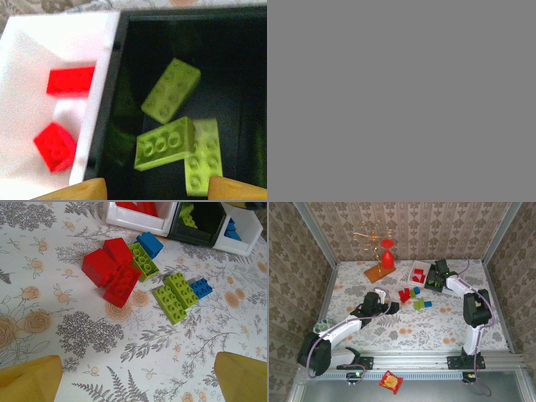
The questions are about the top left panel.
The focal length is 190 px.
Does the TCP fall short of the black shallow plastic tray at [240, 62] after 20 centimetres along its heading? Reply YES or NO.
NO.

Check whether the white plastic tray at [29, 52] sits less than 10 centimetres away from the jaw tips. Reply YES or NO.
NO.

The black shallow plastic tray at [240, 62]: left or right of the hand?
Right.

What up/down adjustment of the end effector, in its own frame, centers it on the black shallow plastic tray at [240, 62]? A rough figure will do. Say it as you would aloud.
Four centimetres up.

